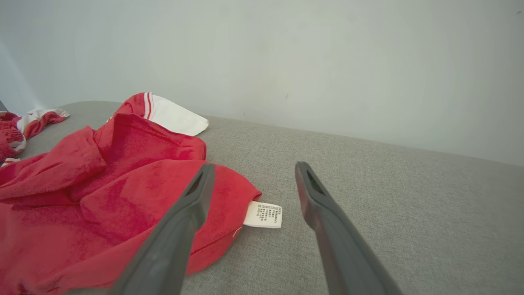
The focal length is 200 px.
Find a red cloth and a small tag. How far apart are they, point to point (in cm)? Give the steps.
Red cloth: at (90, 194), depth ≈ 17.7 cm
Small tag: at (264, 213), depth ≈ 18.1 cm
Gap in the image plane ≈ 16.1 cm
Depth gap = 18.1 - 17.7 = 0.4 cm
Distance = √(gap in the image plane² + depth gap²) = √(16.1² + 0.4²) = 16.1 cm
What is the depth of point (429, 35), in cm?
35.0
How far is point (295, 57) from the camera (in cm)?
44.4
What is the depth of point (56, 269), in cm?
14.4
